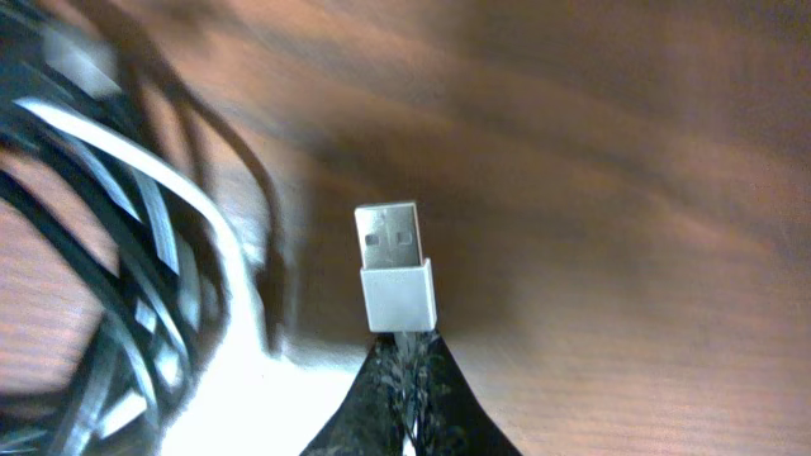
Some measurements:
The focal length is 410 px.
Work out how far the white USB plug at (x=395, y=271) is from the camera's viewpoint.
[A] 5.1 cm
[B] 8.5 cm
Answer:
[B]
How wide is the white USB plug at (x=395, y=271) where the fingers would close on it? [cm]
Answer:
1.5 cm
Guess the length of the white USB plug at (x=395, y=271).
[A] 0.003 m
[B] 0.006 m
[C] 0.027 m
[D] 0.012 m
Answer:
[C]
